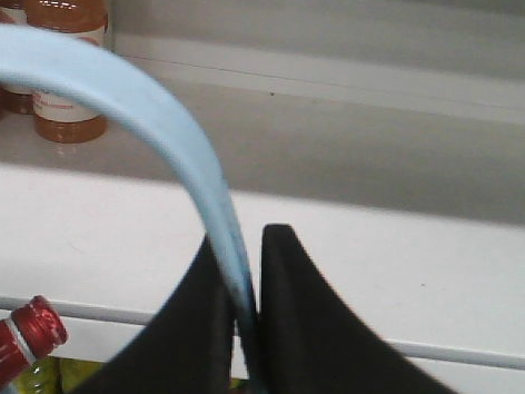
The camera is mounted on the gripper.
From the lens, the red cap at column 38, row 321 is about 221 mm away.
The real width of the red cap at column 38, row 321 is roughly 16 mm.
